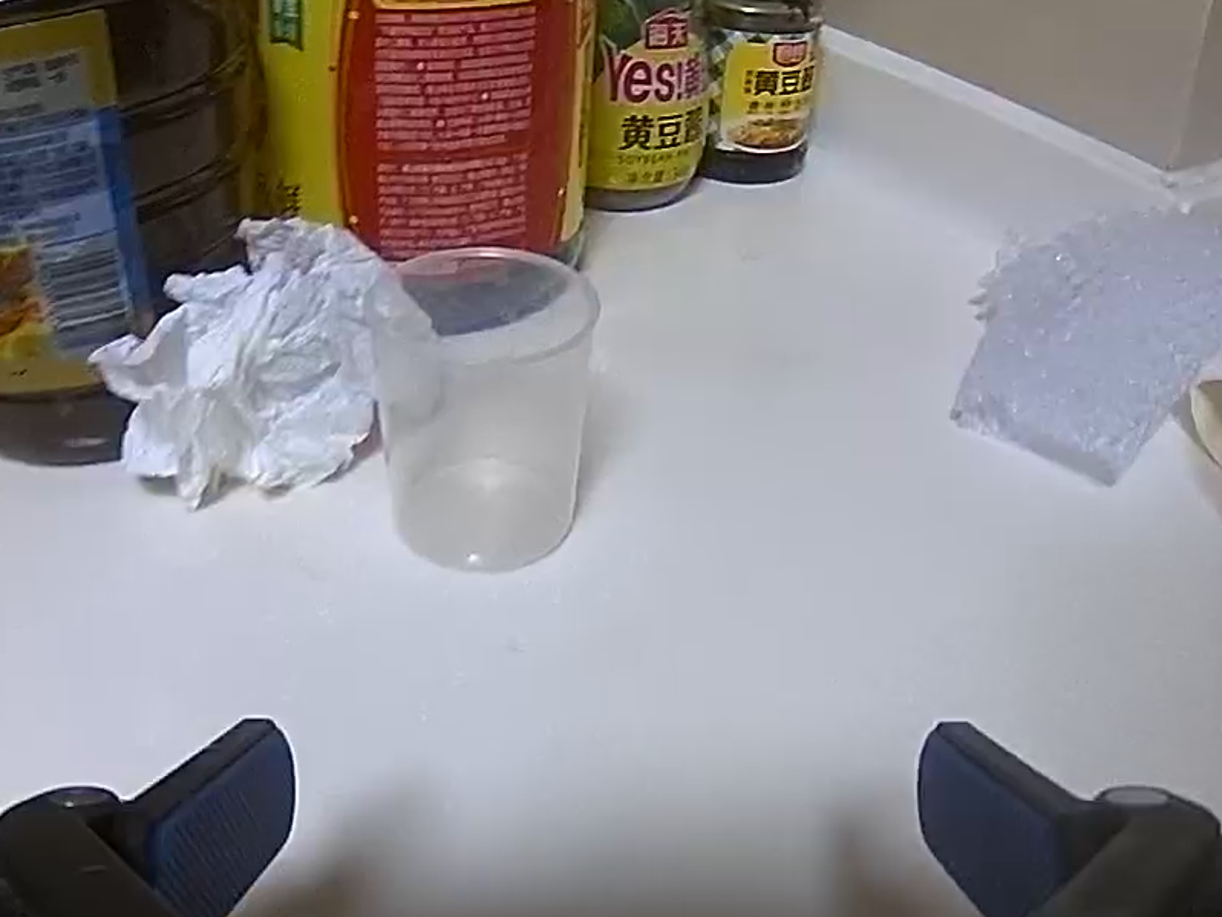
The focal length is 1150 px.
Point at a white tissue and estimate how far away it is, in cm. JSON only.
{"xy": [250, 385], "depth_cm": 27.7}
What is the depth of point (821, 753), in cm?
24.2
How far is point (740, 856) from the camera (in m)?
0.219
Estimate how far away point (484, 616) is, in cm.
27.1
